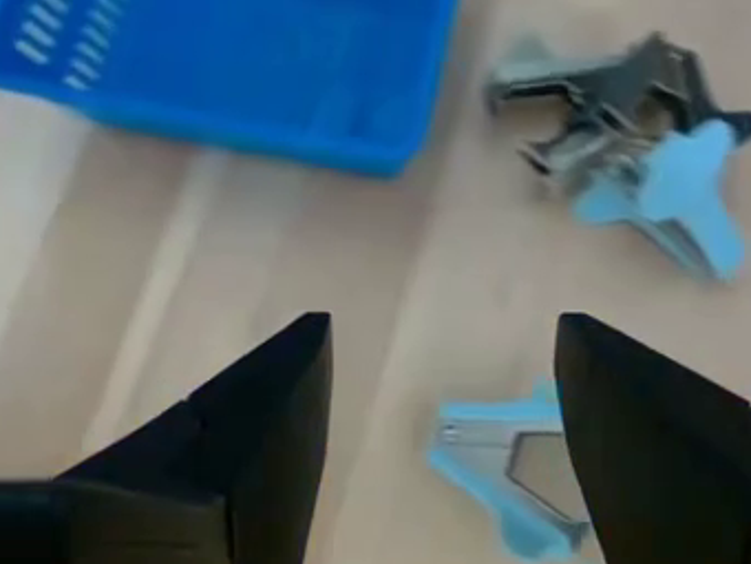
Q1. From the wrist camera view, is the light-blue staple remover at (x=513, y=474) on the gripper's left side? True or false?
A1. False.

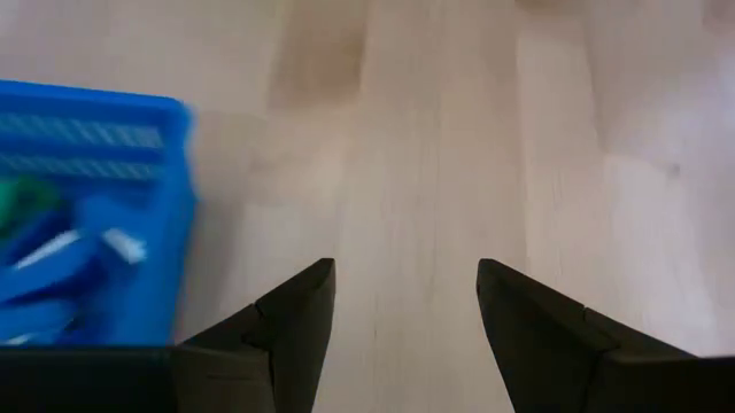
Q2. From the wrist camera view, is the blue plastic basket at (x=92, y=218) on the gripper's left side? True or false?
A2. True.

